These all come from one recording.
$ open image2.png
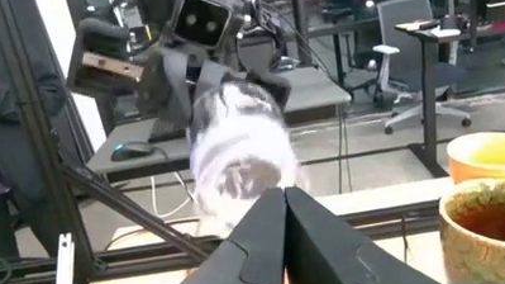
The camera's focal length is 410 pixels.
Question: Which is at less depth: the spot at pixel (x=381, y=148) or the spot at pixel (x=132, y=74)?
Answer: That's the spot at pixel (x=132, y=74).

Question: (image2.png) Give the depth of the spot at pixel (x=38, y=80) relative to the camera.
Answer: It's 0.67 m away.

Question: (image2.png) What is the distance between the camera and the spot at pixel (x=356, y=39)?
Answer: About 3.70 m.

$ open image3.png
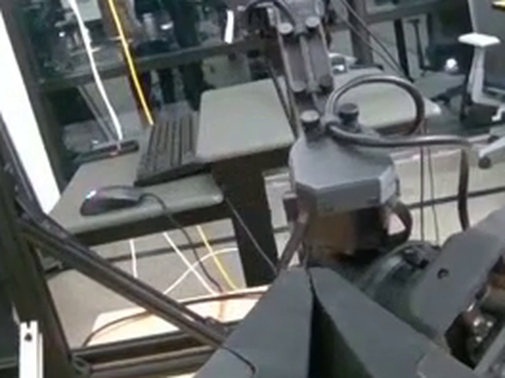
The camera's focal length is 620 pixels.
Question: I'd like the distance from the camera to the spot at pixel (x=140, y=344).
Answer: It's roughly 0.83 m from the lens.

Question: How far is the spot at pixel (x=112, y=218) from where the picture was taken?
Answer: Estimated at 1.19 m.

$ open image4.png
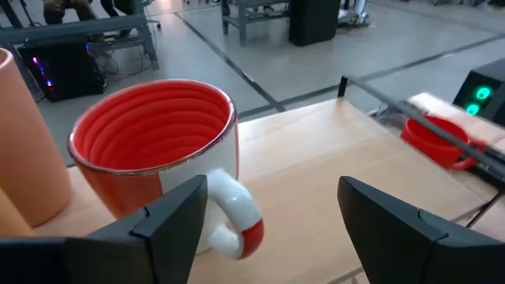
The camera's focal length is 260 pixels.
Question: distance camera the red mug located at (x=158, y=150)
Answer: It's about 0.19 m away.

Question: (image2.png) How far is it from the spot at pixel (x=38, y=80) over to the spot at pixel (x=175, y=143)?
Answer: Around 0.63 m, point to point.

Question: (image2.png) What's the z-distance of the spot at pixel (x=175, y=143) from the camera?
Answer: Somewhere near 1.27 m.

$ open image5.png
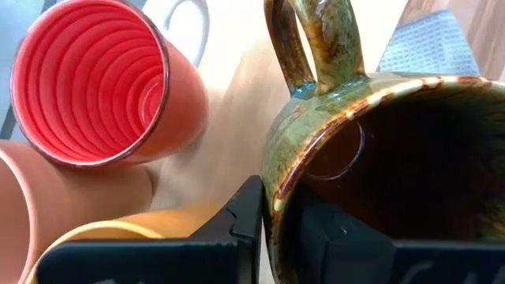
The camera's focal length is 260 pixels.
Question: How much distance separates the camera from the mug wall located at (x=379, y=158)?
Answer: It's about 0.14 m away.

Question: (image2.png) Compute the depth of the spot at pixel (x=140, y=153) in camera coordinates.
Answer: Close to 1.22 m.

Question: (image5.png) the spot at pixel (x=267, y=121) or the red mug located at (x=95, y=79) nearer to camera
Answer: That's the red mug located at (x=95, y=79).

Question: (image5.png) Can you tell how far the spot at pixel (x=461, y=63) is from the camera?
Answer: 0.32 m or so.

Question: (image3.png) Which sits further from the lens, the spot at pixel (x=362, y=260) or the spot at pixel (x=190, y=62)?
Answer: The spot at pixel (x=190, y=62) is further.

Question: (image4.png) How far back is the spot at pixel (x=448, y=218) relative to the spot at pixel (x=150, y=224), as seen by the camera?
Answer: About 0.15 m.

